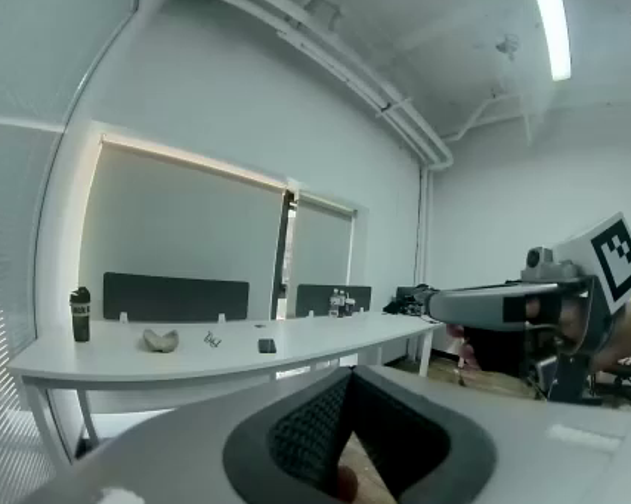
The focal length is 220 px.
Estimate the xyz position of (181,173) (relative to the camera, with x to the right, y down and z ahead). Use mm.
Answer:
(-881, -504, 1352)

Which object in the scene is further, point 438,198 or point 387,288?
point 438,198

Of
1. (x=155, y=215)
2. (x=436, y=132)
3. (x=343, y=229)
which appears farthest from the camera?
(x=436, y=132)

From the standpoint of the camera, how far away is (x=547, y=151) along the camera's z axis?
5.668 feet

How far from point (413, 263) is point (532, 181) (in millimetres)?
1878

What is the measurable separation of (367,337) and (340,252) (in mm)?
1102

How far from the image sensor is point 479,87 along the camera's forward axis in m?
2.081

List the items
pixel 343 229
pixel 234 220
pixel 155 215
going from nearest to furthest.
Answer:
pixel 155 215, pixel 234 220, pixel 343 229

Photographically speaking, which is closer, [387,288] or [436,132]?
[387,288]

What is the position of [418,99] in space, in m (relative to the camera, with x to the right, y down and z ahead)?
(1.348, -2.148, 2.551)

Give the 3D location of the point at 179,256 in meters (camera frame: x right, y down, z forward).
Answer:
(-0.858, 0.022, 1.344)

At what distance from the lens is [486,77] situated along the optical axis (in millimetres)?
1886

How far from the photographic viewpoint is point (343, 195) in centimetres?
199.5

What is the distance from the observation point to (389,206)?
2417mm

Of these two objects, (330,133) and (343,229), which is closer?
(330,133)

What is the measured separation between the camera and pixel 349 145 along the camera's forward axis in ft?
6.848

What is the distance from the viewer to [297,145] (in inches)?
68.14

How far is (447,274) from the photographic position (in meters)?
2.599

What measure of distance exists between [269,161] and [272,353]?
1283 mm

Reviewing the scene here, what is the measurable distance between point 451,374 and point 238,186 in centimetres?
287.5

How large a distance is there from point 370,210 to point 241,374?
1879 millimetres

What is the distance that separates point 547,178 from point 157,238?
12.375ft

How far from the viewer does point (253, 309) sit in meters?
1.621
